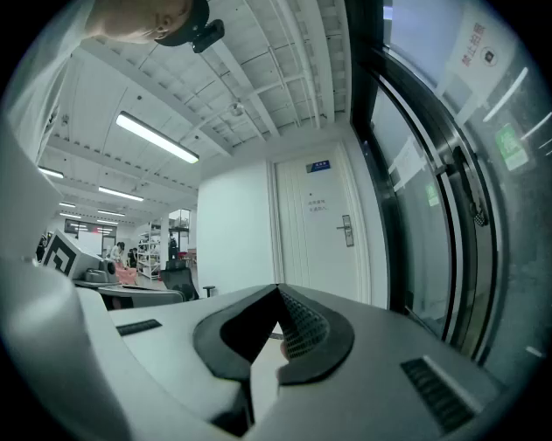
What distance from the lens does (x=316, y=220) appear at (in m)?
1.436

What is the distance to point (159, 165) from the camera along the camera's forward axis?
2.187m

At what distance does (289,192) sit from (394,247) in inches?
50.37

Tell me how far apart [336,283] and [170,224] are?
209.73 inches

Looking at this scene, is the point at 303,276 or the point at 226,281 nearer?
the point at 303,276

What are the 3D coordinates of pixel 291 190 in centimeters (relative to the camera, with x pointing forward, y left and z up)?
(159.8, -19.3, 36.6)

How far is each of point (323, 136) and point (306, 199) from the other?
34.71 inches

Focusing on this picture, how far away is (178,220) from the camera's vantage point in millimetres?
3990

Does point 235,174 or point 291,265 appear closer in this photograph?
point 291,265

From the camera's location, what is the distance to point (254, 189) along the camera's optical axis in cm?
176.5

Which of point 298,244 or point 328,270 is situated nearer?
point 328,270

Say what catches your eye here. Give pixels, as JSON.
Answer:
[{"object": "shelves", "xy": [154, 245]}]

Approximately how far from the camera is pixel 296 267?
1.446 m

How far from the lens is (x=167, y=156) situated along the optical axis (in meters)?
2.006

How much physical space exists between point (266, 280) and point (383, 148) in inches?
76.05

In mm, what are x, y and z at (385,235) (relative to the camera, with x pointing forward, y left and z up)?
(1066, -1061, -146)

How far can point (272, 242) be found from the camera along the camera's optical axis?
1542 millimetres

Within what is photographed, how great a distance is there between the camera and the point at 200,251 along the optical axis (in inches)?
80.09
